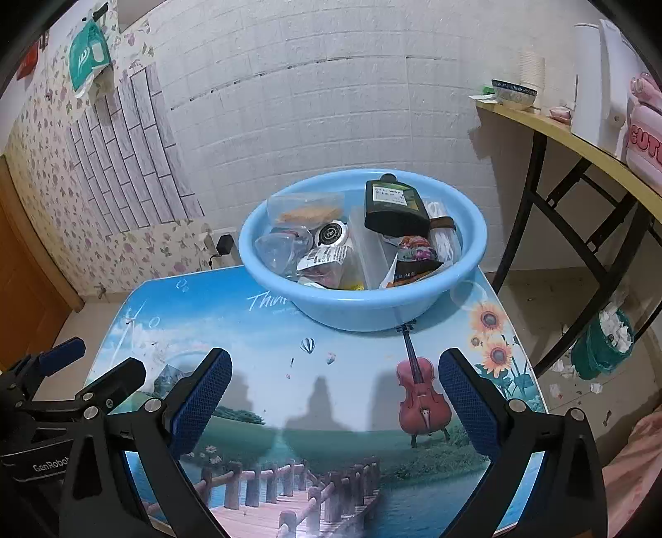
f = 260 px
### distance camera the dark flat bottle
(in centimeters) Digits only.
21.6

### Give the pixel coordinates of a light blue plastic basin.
355,308

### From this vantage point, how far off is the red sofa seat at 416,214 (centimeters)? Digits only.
No red sofa seat in this image

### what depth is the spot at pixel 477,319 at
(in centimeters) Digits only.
24.1

